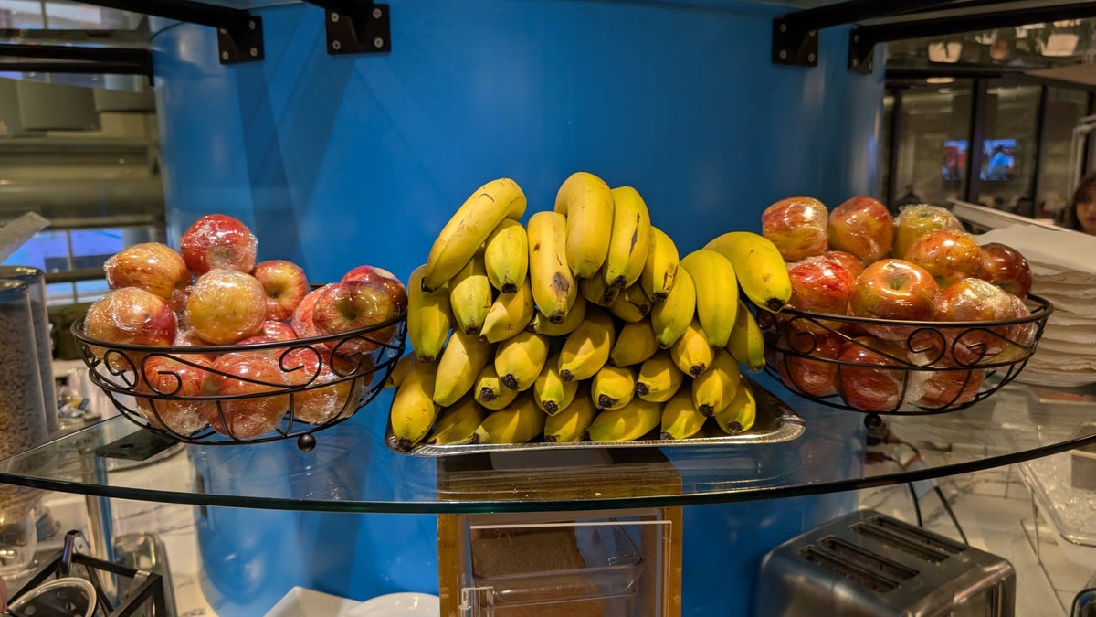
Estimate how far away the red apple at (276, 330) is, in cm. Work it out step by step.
Edges: (260, 332), (297, 338)
Physical span ≈ 3.6 cm
Apparent span = √((297 − 260)² + (338 − 332)²) = 37 px
Focal length ≈ 740 px
Distance from the camera = focal length × physical span / apparent span = 740 × 3.6 / 37 = 72.0 cm
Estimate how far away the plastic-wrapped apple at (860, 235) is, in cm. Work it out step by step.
Edges: (866, 196), (866, 265)
Physical span ≈ 7.7 cm
Apparent span = 265 − 196 = 69 px
Distance from the camera = focal length × physical span / apparent span = 740 × 7.7 / 69 = 82.6 cm
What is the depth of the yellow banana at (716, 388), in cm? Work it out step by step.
Edges: (736, 362), (696, 409)
Physical span ≈ 5.7 cm
Apparent span = √((736 − 696)² + (409 − 362)²) = 62 px
Distance from the camera = focal length × physical span / apparent span = 740 × 5.7 / 62 = 68.0 cm
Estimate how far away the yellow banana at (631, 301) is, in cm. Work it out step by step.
Edges: (614, 314), (646, 295)
Physical span ≈ 3.4 cm
Apparent span = √((646 − 614)² + (314 − 295)²) = 37 px
Distance from the camera = focal length × physical span / apparent span = 740 × 3.4 / 37 = 68.0 cm
